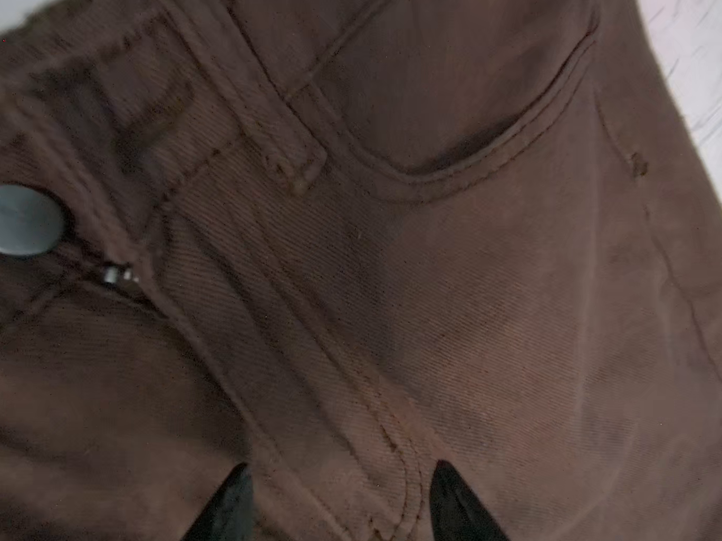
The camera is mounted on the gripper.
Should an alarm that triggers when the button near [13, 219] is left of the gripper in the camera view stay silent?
no

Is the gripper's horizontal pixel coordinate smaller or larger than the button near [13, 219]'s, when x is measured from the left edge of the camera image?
larger

